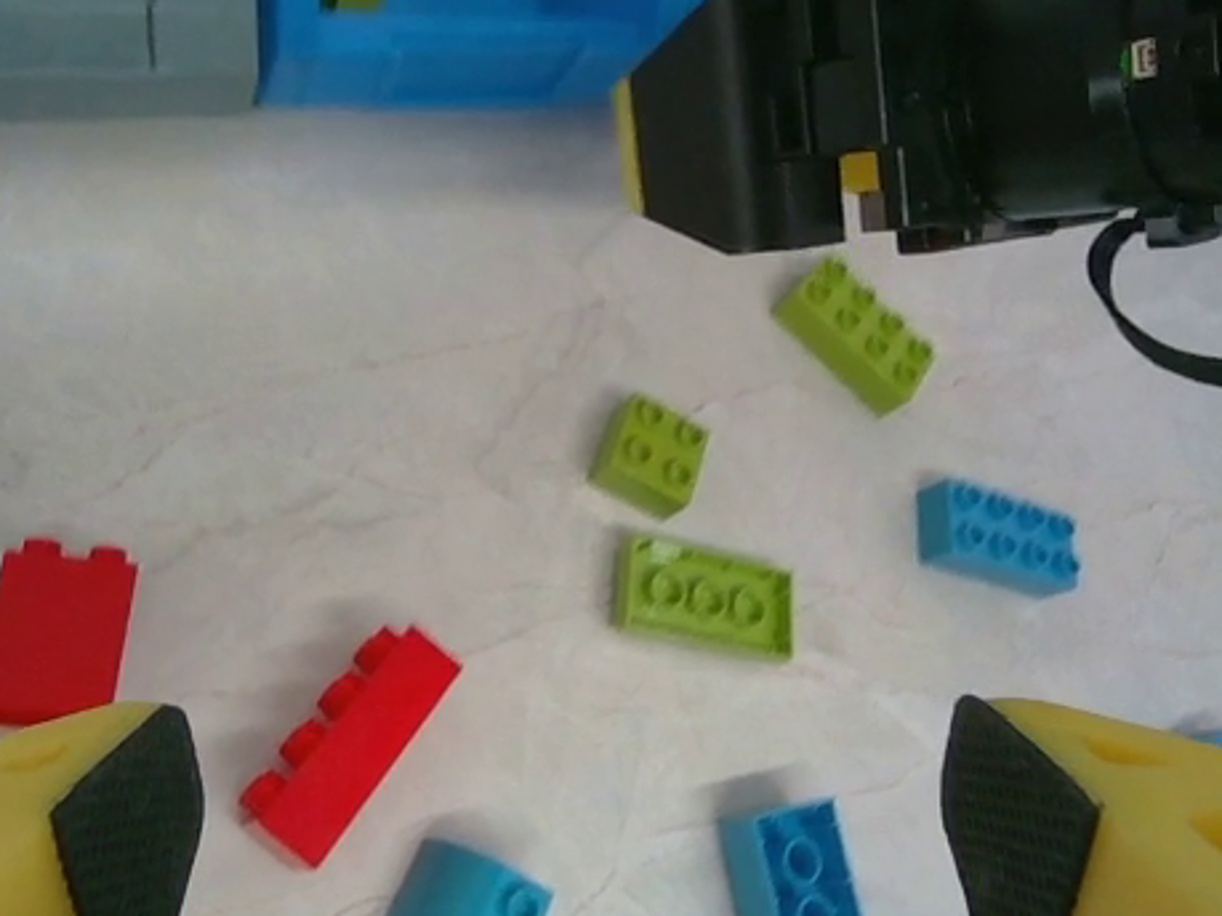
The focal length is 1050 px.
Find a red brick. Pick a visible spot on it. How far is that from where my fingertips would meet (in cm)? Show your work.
Where the fingertips would meet: at (571, 758), depth ≈ 9.3 cm
Red brick: at (344, 738), depth ≈ 26.9 cm
Ahead = object depth − fingertip depth = 26.9 − 9.3 = 17.6 cm
Right of the fingertips ≈ -5.7 cm
Down from the fingertips ≈ 6.2 cm
Straight-line distance = √(ahead² + right² + down²) = √(17.6² + (-5.7)² + 6.2²) = 19.5 cm
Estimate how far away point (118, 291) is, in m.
0.326
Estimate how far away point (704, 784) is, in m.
0.335
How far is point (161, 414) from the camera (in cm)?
31.5
